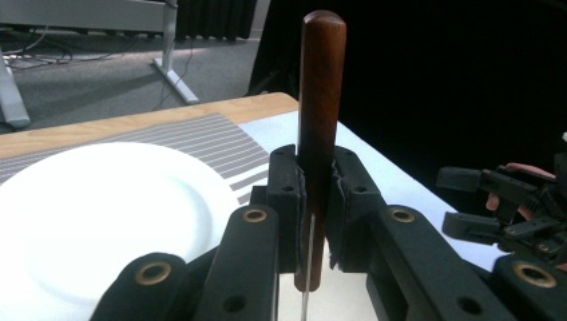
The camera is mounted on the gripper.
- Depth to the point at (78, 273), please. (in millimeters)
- approx. 240 mm
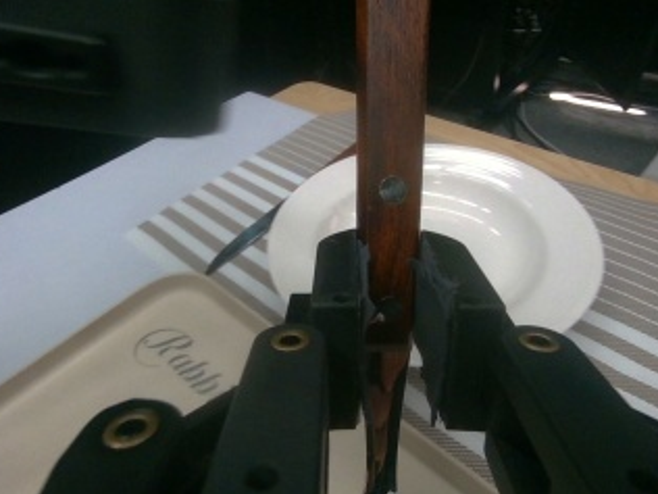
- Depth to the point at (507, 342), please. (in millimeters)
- approx. 68 mm
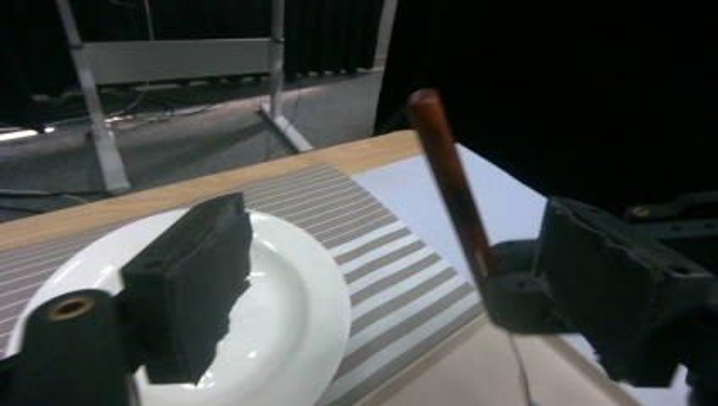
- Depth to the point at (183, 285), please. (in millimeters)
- approx. 72 mm
